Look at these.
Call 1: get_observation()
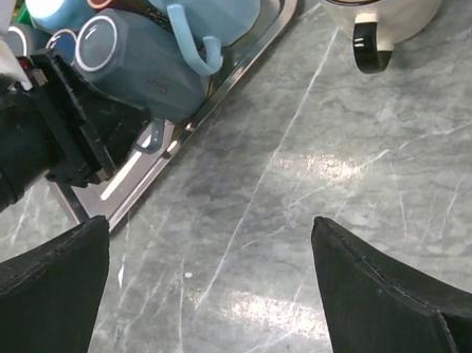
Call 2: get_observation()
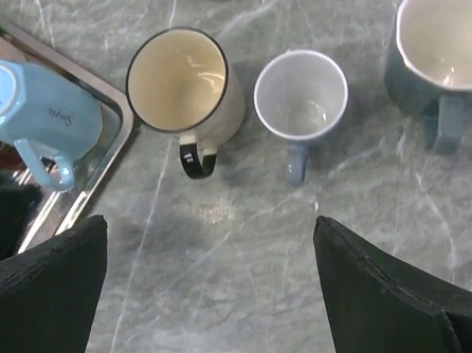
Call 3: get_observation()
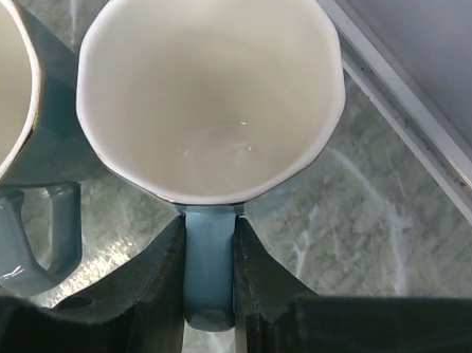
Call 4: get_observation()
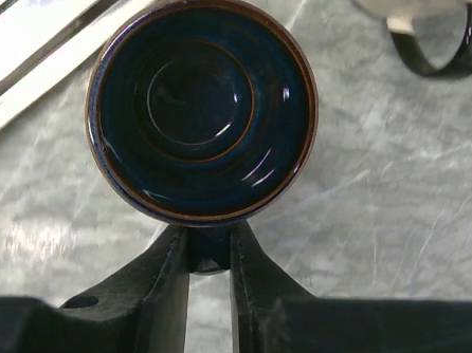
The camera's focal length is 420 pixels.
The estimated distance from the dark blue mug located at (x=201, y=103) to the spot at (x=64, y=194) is 10.7cm.
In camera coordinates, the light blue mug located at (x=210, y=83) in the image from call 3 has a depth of 15.1cm.
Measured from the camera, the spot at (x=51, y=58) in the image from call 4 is 19.5cm away.
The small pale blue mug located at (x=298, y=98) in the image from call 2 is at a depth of 37.6cm.
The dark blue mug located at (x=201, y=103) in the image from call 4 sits 14.0cm from the camera.
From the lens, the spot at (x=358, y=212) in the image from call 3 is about 23.7cm away.
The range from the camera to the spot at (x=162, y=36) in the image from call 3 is 13.3cm.
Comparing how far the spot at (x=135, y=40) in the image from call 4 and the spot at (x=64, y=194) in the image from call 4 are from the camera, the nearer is the spot at (x=135, y=40) in the image from call 4.
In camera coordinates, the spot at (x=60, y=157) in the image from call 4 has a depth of 20.5cm.
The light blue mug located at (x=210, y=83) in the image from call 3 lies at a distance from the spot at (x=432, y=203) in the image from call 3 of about 15.5cm.
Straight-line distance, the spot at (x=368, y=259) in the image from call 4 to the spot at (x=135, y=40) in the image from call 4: 19.4cm.
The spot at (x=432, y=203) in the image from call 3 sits 23.7cm from the camera.
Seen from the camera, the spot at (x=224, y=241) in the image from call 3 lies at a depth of 12.2cm.
